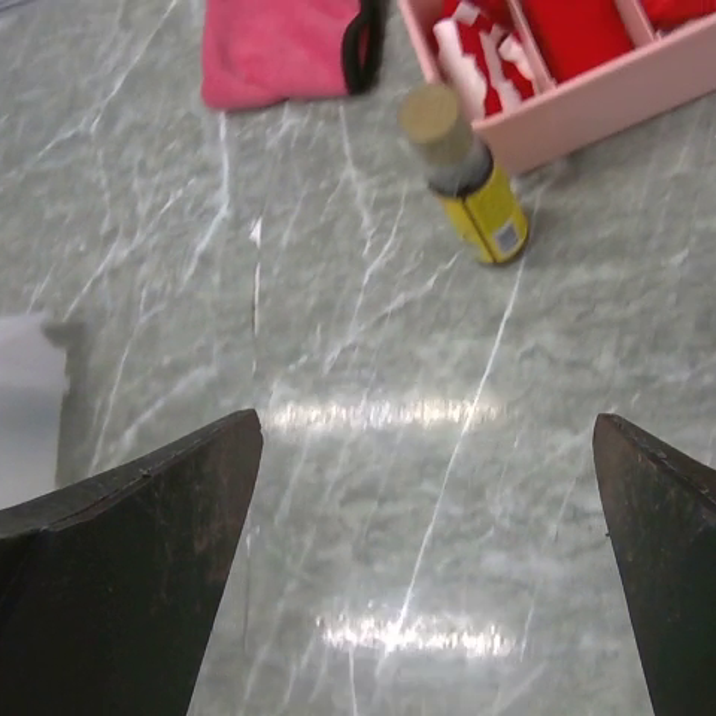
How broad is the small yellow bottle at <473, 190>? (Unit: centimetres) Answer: Probably around 3.2 cm.
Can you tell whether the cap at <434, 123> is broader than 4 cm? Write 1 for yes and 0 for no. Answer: 0
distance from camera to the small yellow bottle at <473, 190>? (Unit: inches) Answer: Maybe 11.7 in.
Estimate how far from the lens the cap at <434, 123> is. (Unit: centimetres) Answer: The depth is 25.3 cm.
